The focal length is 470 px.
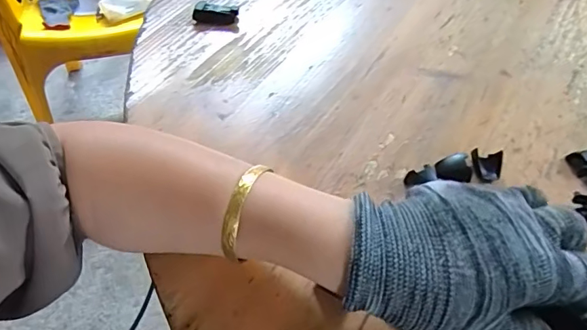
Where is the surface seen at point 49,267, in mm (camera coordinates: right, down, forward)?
(-139, 59, 255)

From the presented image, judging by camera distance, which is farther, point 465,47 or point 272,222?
point 465,47

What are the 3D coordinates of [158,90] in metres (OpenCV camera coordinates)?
(-0.119, -0.065, 0.395)

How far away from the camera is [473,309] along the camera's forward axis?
220 mm

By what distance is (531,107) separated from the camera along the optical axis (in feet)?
1.31

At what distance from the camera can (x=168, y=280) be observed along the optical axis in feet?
0.94

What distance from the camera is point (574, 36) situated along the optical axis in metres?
0.46

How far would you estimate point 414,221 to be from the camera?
23.7 cm

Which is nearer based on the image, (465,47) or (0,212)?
(0,212)

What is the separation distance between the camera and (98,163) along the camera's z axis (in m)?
0.27

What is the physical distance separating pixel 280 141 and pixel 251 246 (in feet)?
0.43

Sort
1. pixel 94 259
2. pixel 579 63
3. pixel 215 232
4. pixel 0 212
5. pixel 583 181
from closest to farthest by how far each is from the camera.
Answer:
pixel 0 212 < pixel 215 232 < pixel 583 181 < pixel 579 63 < pixel 94 259

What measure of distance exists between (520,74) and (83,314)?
1043 millimetres

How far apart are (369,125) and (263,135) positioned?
0.09 m

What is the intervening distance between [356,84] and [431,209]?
19.4cm

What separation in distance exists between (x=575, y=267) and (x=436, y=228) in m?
0.06

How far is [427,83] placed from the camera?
0.41 meters

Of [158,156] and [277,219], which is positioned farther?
[158,156]

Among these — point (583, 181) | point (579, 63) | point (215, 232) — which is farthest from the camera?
point (579, 63)

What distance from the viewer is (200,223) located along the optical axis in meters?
0.26

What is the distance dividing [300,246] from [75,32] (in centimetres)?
117.9

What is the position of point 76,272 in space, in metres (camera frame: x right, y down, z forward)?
(-0.135, 0.067, 0.280)

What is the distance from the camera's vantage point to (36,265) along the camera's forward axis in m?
0.25
